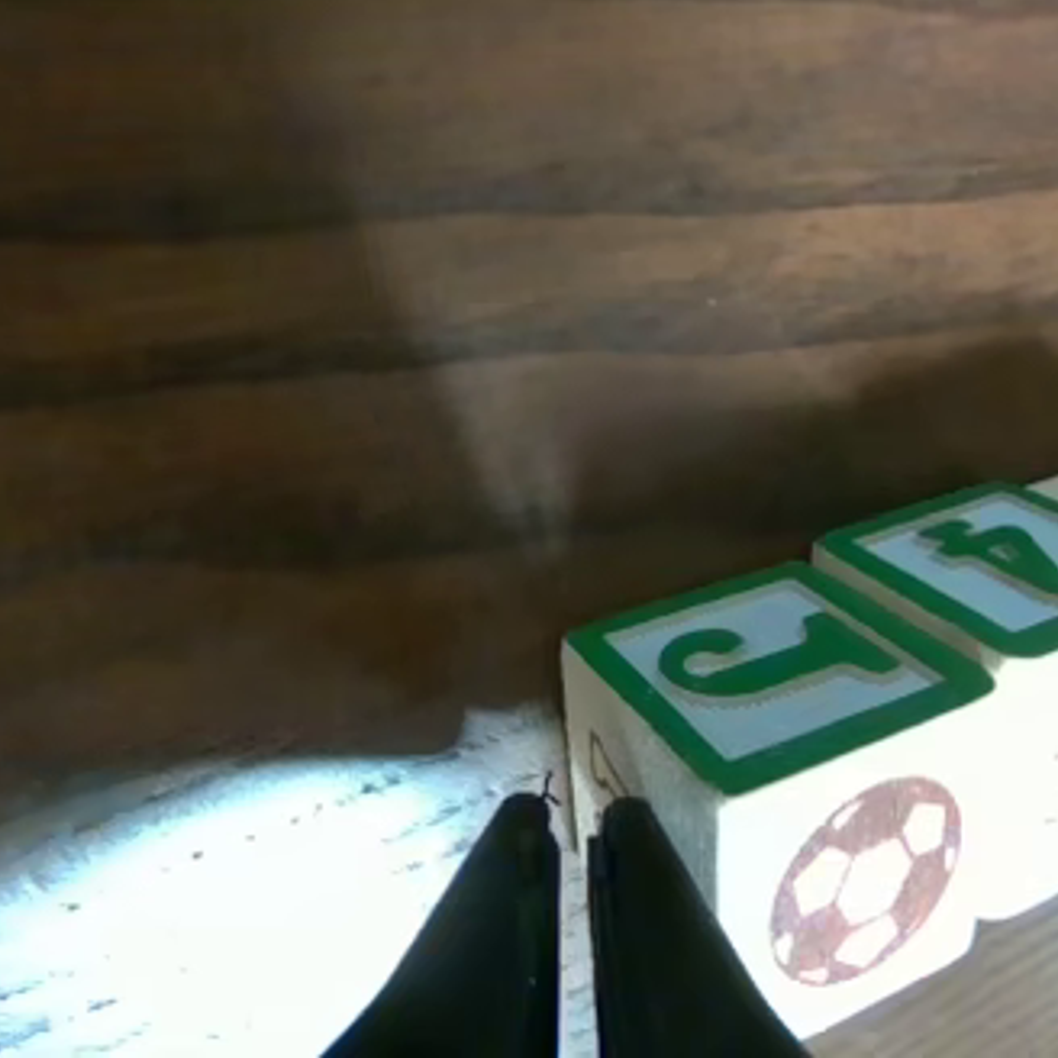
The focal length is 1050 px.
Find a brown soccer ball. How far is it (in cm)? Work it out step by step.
Pixel: (872, 866)
Opposite edges: (784, 971), (947, 792)
Apparent span = sqrt((947 - 784)^2 + (971 - 792)^2) = 242 px
Actual span ≈ 2.0 cm
Depth = focal length * actual span / apparent span = 1050 * 2.0 / 242 = 8.7 cm
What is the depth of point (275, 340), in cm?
8.3
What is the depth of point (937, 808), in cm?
8.9
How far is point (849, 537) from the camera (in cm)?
11.3
